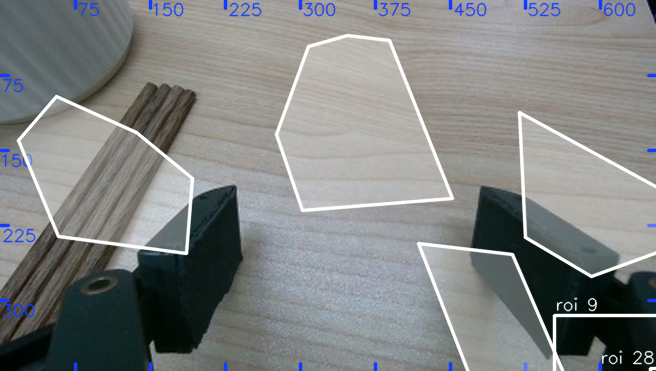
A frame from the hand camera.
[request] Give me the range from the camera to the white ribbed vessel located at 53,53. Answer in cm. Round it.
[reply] 11 centimetres
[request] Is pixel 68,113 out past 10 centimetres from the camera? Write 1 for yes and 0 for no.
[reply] 1
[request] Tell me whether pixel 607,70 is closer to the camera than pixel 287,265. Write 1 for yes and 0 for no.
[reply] 0
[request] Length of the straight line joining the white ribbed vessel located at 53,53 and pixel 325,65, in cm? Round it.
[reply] 10 centimetres
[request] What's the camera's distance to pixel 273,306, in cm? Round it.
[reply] 10 centimetres
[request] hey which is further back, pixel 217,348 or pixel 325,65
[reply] Pixel 325,65
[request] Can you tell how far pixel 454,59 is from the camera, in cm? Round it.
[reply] 14 centimetres
